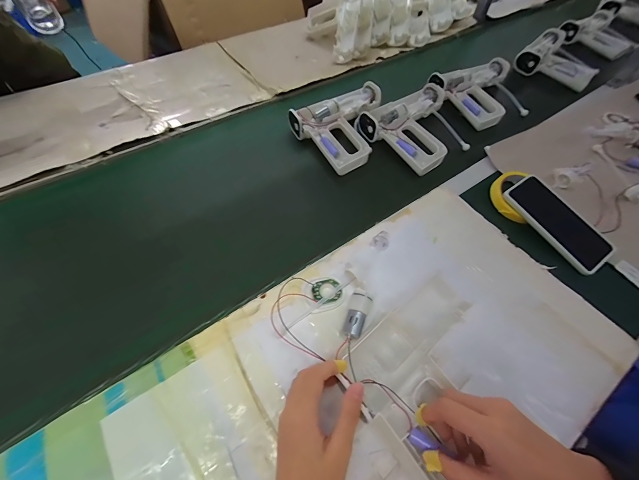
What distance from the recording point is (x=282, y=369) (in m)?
0.34

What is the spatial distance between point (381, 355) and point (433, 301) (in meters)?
0.10

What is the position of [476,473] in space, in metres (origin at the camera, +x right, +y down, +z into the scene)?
(0.132, 0.196, 0.235)

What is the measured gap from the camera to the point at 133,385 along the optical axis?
1.052ft

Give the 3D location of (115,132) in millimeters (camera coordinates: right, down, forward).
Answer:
(-427, -225, 587)

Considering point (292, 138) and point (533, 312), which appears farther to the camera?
point (292, 138)

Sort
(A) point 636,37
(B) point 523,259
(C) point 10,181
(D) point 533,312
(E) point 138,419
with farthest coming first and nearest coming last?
(A) point 636,37 → (C) point 10,181 → (B) point 523,259 → (D) point 533,312 → (E) point 138,419

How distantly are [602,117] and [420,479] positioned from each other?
0.83m

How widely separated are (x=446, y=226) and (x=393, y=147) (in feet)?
0.69

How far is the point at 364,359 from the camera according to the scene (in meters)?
0.35

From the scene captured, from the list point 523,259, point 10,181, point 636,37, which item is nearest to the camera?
point 523,259

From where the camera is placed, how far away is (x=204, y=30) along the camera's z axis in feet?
2.79

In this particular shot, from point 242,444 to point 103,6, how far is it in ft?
4.72

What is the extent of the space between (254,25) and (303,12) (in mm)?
184

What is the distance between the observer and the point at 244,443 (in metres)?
0.30

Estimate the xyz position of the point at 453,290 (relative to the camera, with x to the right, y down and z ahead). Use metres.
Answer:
(0.189, 0.072, 0.394)

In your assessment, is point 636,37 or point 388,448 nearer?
point 388,448

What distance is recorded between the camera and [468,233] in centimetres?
45.6

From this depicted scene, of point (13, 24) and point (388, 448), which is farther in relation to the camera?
point (13, 24)

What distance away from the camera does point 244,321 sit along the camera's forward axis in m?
0.37

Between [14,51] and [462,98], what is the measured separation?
3.596 feet

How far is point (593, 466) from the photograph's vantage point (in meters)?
0.23

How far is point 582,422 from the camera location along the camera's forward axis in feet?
1.04
